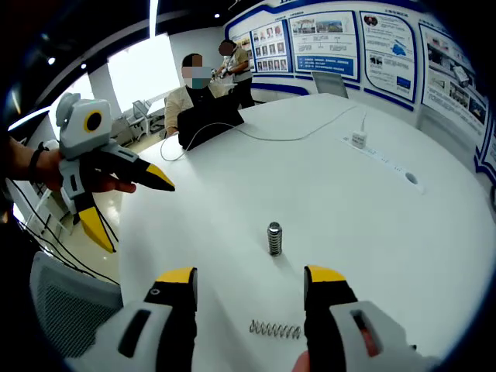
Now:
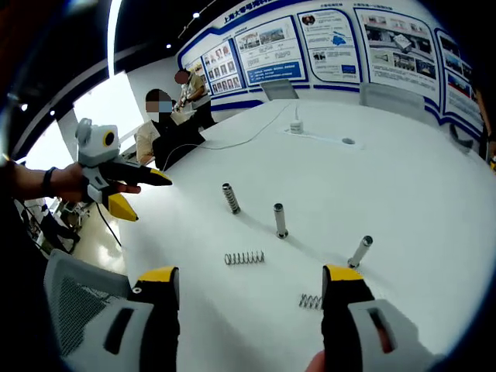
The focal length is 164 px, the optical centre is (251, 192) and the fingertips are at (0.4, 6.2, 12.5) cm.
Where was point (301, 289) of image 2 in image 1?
out of view
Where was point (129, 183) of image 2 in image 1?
[121, 178]
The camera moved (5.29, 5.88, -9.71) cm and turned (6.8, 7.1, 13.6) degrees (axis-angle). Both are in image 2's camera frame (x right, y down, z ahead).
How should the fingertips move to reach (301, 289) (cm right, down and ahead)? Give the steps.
Same point in image 1: out of view, so can't triangulate
Depth by eye ≈ 16.0 cm
Right of the camera ≈ 5.8 cm
Down from the camera ≈ 11.4 cm
Offset = (right, down, depth) - fingertips = (5.8, 11.4, 16.0) - (0.4, 6.2, 12.5) = (5.4, 5.2, 3.5) cm
Is that point where the fingertips would close? no
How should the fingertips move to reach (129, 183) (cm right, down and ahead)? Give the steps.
Same point in image 1: (121, 178)
Lens distortion: too large to triangulate
Depth by eye ≈ 24.1 cm
Right of the camera ≈ -22.6 cm
Down from the camera ≈ -1.6 cm
Offset = (right, down, depth) - fingertips = (-22.6, -1.6, 24.1) - (0.4, 6.2, 12.5) = (-23.0, -7.8, 11.6) cm
Is that point where the fingertips would close? no
